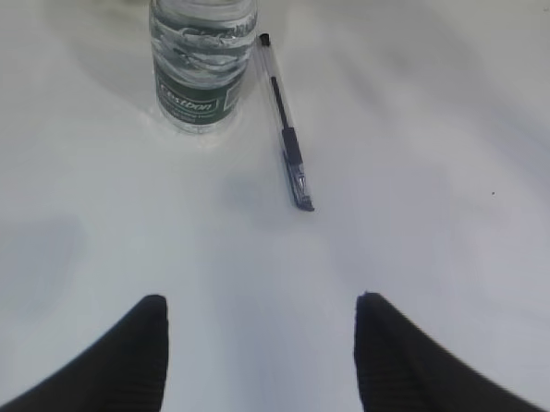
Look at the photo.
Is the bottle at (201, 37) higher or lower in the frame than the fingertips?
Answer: The bottle at (201, 37) is higher in the frame.
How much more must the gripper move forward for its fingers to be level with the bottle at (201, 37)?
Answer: It's 15.1 centimetres.
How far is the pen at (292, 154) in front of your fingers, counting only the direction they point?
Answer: Roughly 24.0 centimetres ahead of the tips.
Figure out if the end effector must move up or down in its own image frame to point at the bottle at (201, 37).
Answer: Up from the camera's view.
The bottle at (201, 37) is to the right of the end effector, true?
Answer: No.
